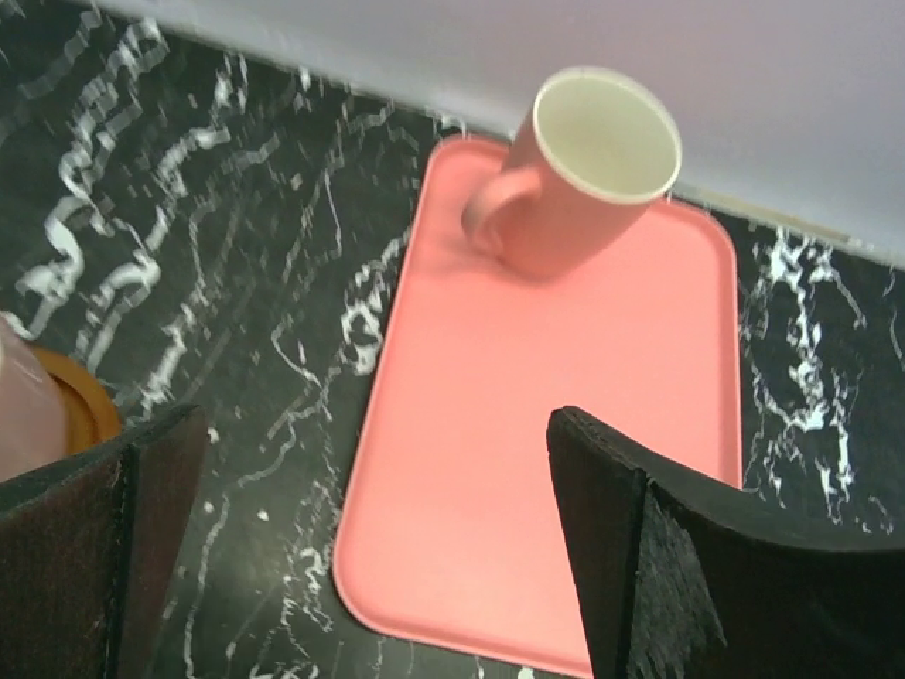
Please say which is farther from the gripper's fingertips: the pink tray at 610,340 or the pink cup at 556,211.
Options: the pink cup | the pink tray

the pink tray

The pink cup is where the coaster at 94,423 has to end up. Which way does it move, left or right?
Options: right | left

right

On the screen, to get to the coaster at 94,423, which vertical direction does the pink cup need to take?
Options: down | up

down

